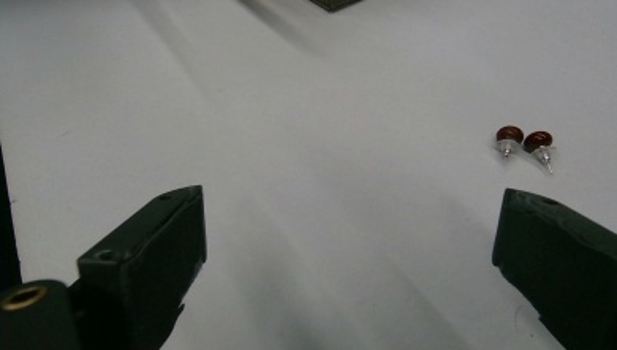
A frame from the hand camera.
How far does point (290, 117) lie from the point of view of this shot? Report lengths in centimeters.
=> 18.6
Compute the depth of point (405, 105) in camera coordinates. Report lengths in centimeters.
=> 18.4
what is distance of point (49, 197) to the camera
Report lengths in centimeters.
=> 16.8
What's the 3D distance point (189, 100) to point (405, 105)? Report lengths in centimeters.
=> 12.5
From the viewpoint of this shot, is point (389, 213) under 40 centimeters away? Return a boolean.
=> True
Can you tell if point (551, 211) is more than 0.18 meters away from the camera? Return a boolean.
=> False
